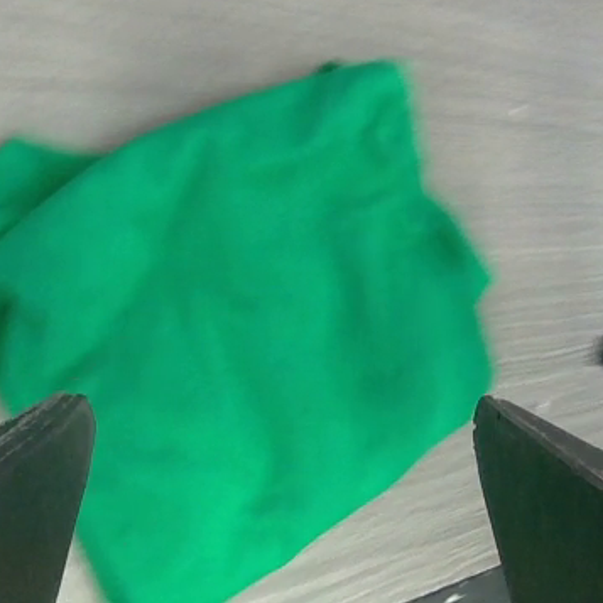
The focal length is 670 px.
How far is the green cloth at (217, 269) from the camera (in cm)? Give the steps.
Actual span ≈ 18.8 cm
Edges: (143, 135), (350, 511)
Apparent span = √((350 - 143)² + (511 - 135)²) = 429 px
Depth = focal length · actual span / apparent span = 670 · 18.8 / 429 = 29.4 cm
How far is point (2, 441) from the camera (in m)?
0.109
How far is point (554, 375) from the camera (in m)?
0.446
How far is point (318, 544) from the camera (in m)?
0.344
